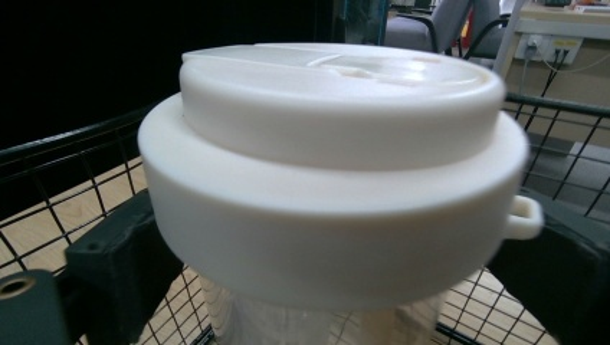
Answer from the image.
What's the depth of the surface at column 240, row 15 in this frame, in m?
1.194 metres
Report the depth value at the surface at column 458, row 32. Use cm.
315.6 centimetres
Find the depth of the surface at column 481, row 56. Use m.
3.164 metres
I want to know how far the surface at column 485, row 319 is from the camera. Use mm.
215 millimetres
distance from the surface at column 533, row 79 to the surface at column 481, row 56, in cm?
241.4 centimetres
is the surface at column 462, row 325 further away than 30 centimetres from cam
no
